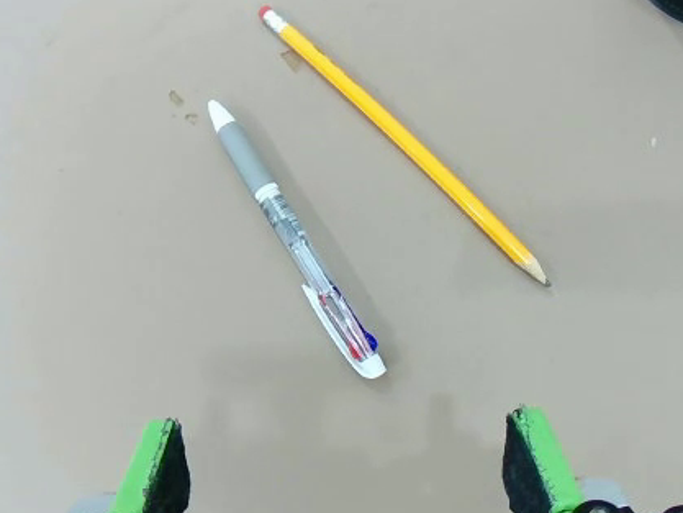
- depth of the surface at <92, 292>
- Around 0.262 m.
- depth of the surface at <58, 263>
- Around 0.266 m.
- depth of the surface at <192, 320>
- Around 0.254 m.
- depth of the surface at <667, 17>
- Around 0.246 m.
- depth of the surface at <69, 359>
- Around 0.259 m.
